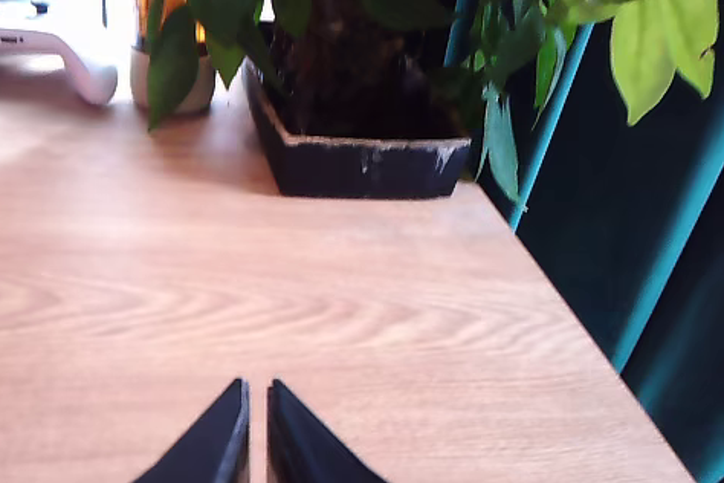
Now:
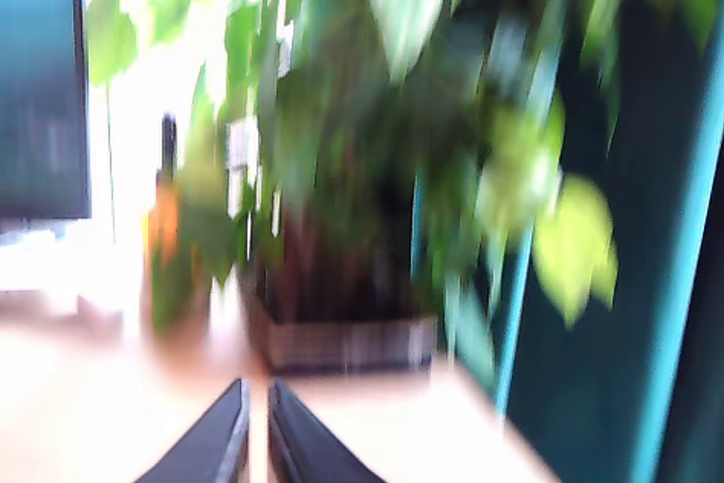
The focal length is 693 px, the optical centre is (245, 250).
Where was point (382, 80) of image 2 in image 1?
out of view
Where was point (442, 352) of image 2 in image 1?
[467, 171]
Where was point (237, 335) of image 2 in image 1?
[242, 137]
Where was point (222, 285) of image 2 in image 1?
[228, 77]
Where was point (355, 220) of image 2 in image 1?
[395, 6]
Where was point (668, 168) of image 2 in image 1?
out of view
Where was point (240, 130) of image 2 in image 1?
out of view
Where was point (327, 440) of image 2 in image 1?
on the gripper
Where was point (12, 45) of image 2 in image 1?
out of view
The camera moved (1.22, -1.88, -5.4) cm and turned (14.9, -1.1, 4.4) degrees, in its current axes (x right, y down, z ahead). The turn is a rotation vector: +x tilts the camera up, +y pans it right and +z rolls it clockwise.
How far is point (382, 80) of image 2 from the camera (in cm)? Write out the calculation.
Same point in image 1: out of view, so can't triangulate
Depth by eye ≈ 41.9 cm
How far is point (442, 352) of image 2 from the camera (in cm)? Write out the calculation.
Same point in image 1: (467, 171)
Lens distortion: small
Without the rotation = (467, 171) rotated by (-14.9, 1.1, -4.4) degrees = (482, 335)
Disparity in x = 482 − 442 = 40 px
Pixels from centre = 482 − 245 = 237 px
Depth = (focal length × move right − pixels from centre × move ahead) ÷ disparity = (693 × 1.22 − 237 × (-5.4)) ÷ 40 = (845.46 − (-1279.8)) ÷ 40 = 2125.26 ÷ 40 = 53.1 cm
